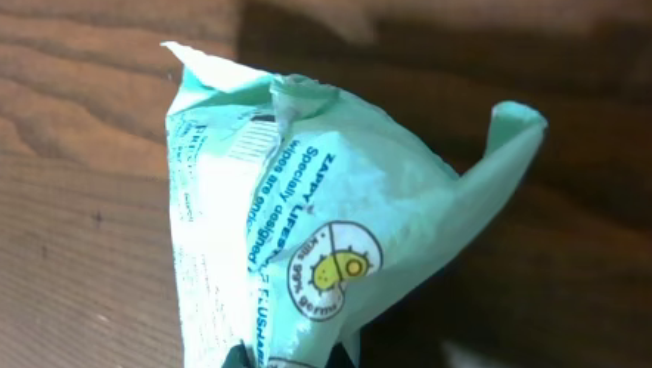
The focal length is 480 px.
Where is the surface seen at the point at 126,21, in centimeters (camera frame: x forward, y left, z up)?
(13.4, 5.7, 4.7)

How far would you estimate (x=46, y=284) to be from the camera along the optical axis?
0.17m

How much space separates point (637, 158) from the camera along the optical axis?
0.271ft

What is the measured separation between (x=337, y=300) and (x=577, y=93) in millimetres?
54

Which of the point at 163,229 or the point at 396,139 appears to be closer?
the point at 396,139

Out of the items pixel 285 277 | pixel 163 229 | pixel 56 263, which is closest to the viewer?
pixel 285 277

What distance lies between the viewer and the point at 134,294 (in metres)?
0.15

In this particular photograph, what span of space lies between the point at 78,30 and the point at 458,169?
12.2cm

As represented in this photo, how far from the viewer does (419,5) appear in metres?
0.10

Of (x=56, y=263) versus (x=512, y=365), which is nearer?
(x=512, y=365)

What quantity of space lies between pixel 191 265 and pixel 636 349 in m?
0.08

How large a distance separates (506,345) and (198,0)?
106 millimetres

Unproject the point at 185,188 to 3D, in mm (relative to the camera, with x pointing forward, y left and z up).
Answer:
(91, 27, -1)

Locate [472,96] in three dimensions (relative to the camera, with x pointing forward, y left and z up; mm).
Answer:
(93, -27, 16)

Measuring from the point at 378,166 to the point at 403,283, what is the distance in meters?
0.02

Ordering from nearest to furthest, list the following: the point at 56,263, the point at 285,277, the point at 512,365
the point at 285,277
the point at 512,365
the point at 56,263

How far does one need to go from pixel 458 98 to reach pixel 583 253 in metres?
0.04

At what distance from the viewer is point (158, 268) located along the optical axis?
0.456ft

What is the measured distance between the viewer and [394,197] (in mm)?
72

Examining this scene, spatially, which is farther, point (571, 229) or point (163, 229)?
point (163, 229)

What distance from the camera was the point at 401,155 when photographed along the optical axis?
7.5cm

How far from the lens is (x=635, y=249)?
84 mm

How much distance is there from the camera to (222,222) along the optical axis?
0.262 feet
